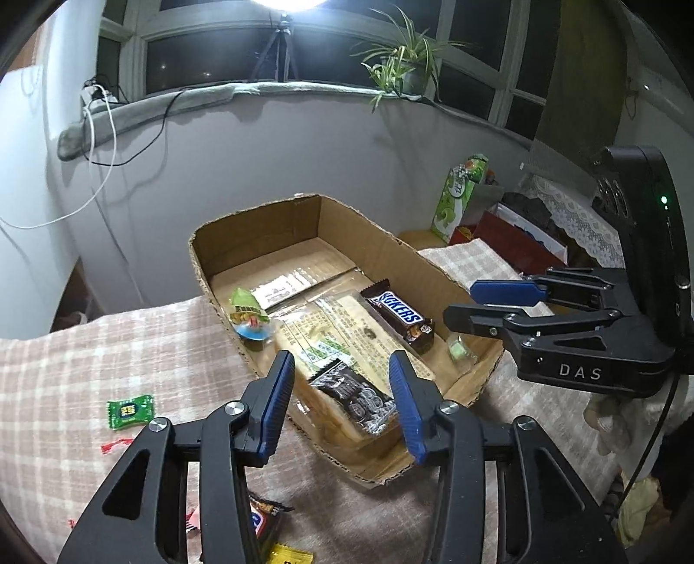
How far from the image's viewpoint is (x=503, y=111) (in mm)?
1405

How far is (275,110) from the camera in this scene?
0.456m

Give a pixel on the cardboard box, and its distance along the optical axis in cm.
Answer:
[260, 224], 27.5 cm

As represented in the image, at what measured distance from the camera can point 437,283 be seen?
0.229m

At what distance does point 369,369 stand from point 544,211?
1.100 metres

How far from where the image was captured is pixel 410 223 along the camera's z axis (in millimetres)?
849

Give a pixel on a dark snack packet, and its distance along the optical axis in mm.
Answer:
(353,397), 139 mm

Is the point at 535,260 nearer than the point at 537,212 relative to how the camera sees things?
Yes

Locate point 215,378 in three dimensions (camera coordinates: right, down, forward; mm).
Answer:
(-101, 71, 188)

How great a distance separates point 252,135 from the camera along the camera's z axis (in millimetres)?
474

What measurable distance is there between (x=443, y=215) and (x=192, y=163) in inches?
29.93

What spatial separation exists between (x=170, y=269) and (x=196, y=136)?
1.144 feet

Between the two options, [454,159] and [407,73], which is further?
[454,159]

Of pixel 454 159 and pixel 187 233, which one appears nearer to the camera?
pixel 187 233

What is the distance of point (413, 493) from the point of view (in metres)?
0.141

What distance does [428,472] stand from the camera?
154 mm

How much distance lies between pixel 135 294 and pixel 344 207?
2.168 feet

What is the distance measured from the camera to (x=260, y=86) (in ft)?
1.318

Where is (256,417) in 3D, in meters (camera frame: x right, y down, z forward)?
(-0.026, 0.040, 0.072)
